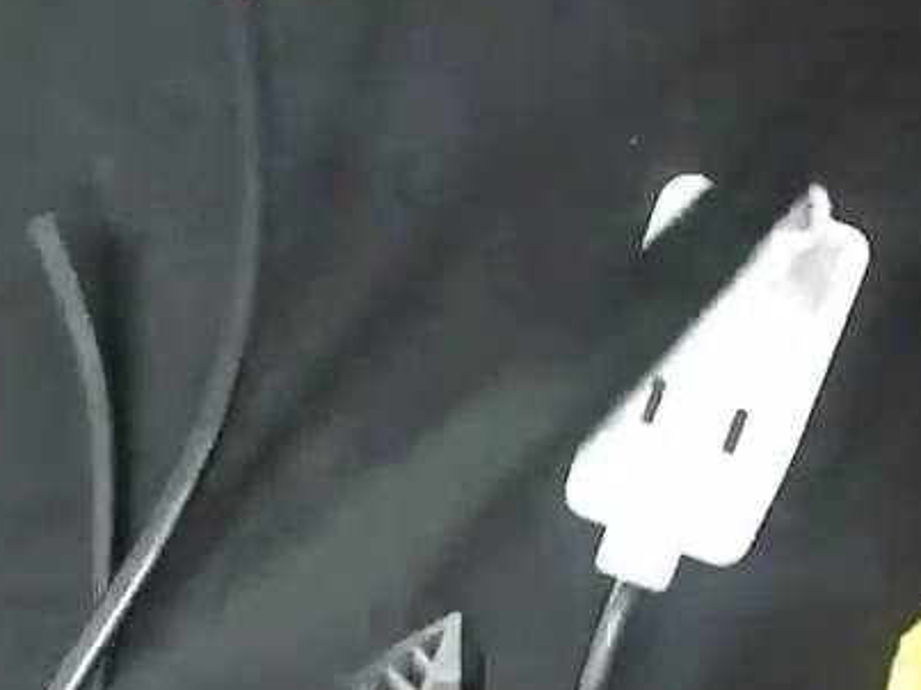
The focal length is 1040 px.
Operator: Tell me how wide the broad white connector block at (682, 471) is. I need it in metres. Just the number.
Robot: 0.025
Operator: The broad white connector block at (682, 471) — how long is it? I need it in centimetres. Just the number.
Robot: 6.2
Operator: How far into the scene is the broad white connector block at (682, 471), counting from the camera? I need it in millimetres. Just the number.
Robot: 164
